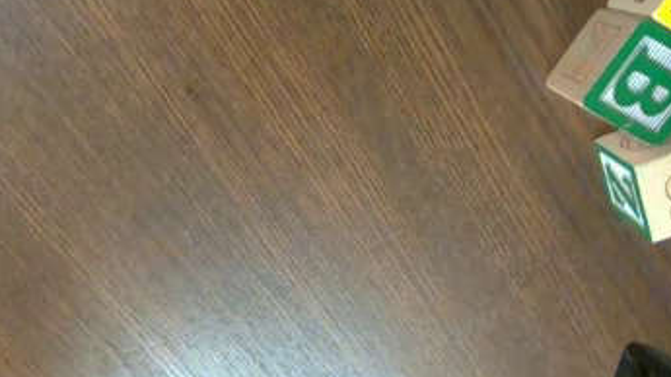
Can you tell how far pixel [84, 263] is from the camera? 0.246 meters.
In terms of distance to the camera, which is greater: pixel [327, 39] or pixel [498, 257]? Pixel [498, 257].
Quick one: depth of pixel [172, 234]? 0.243 meters.
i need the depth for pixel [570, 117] 0.235 meters.
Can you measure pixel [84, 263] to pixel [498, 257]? 0.164 meters.
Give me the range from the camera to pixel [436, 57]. 0.224 meters.
